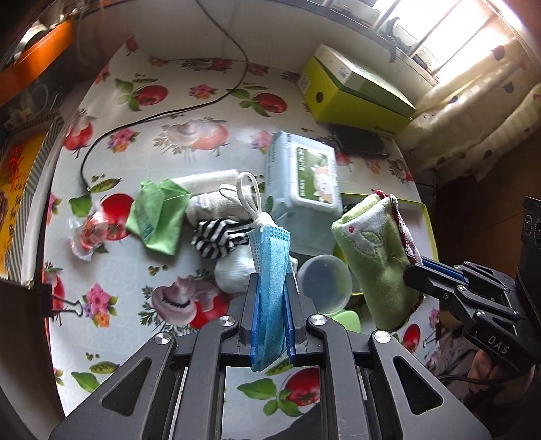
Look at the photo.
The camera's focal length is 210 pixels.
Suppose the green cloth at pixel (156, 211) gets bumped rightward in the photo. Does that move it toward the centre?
yes
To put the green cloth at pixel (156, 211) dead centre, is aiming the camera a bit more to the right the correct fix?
no
